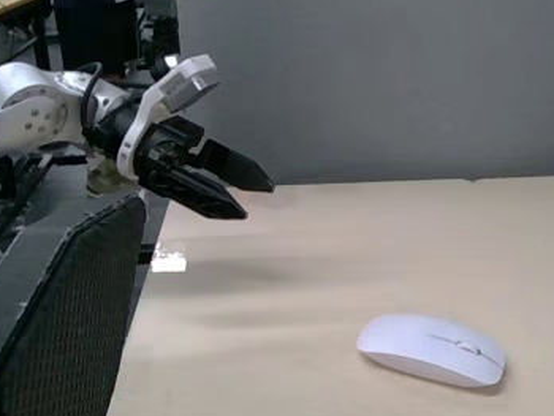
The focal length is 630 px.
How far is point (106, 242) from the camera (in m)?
0.086
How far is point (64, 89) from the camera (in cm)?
49.0
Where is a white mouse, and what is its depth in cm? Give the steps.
Position in the image: (440, 350)
Edge pixels: (363, 331), (504, 366)
Size in pixels = √((504 − 363)² + (366 − 331)²) = 145 px
True size ≈ 10.7 cm
Distance from the camera = focal length × true size ÷ size in pixels = 630 × 10.7 ÷ 145 = 46.5 cm
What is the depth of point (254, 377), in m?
0.449
